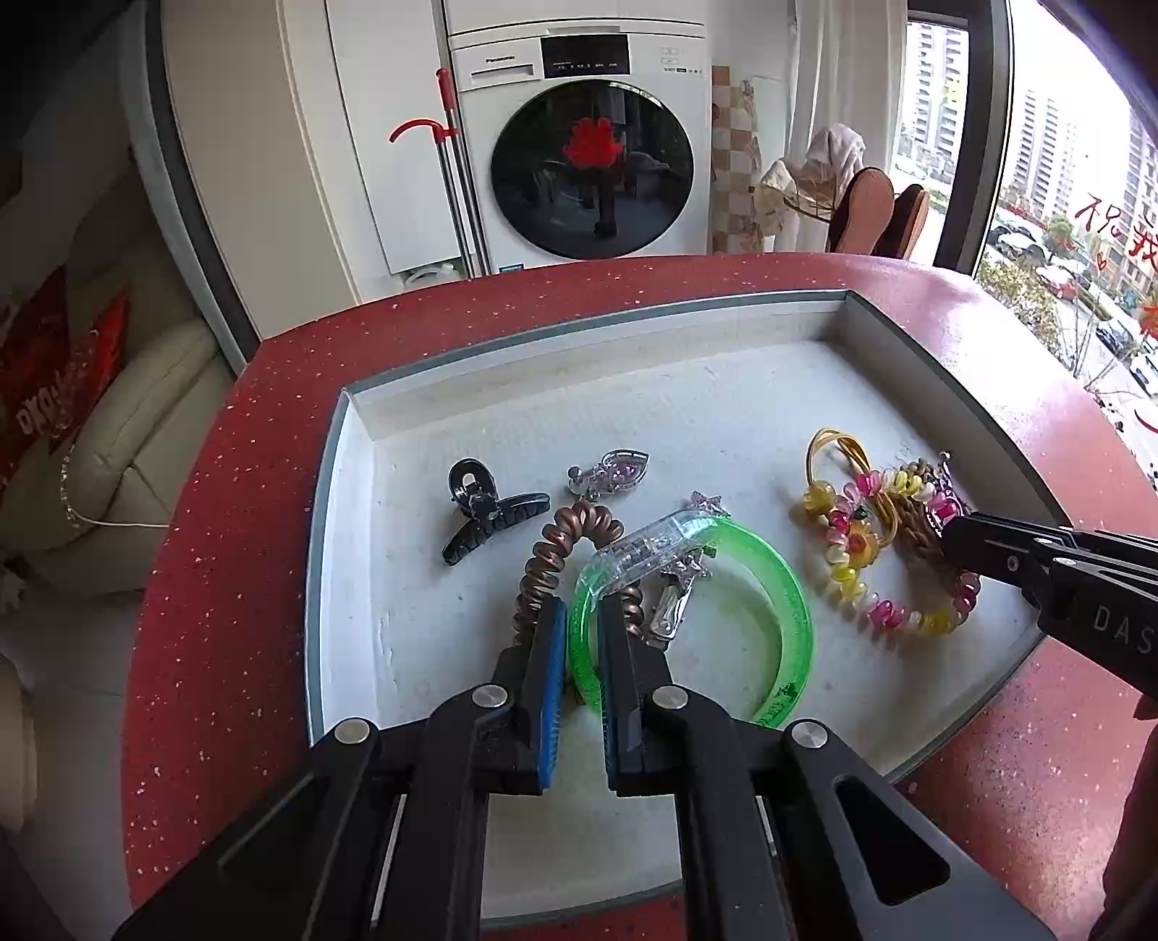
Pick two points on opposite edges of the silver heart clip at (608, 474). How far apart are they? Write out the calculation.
Actual size ~ 3.3 cm
Edge pixels: (568, 488), (648, 461)
Size in pixels = sqrt((648 - 568)**2 + (488 - 461)**2) = 84 px
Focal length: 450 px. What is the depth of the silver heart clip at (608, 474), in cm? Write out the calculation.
Depth = focal length * actual size / size in pixels = 450 * 3.3 / 84 = 17.7 cm
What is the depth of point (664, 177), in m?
0.888
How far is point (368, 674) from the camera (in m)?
0.132
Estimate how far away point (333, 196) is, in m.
0.608
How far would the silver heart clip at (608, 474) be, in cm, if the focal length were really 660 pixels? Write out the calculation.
Depth = focal length * actual size / size in pixels = 660 * 3.3 / 84 = 25.9 cm
